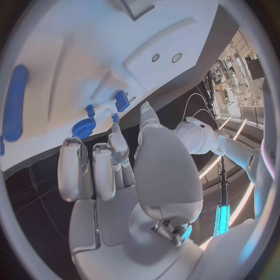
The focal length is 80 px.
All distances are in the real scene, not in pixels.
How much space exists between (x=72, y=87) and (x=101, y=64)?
41 millimetres

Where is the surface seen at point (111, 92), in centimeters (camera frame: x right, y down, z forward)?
(-4.7, -6.4, 11.6)

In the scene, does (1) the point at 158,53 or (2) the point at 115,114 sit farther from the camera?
(2) the point at 115,114

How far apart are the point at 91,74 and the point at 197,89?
76.8 cm

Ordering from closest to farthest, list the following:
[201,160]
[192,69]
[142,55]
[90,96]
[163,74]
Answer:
[142,55] → [90,96] → [163,74] → [192,69] → [201,160]

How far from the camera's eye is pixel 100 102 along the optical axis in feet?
0.395

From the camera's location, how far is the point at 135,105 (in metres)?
0.252

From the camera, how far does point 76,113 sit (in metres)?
0.108

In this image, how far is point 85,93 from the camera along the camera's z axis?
8.8cm

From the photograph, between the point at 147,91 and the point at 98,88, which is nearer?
the point at 98,88

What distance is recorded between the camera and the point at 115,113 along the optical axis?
0.717ft

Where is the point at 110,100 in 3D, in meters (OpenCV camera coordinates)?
(-0.055, -0.059, 0.134)

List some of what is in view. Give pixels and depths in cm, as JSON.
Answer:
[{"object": "blue gear", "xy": [85, 127], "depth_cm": 15.0}]

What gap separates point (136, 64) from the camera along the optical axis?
3.52 inches

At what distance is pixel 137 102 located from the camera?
9.08 inches

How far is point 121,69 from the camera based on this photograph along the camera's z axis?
0.300 feet

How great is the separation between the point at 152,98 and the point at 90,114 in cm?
22.7
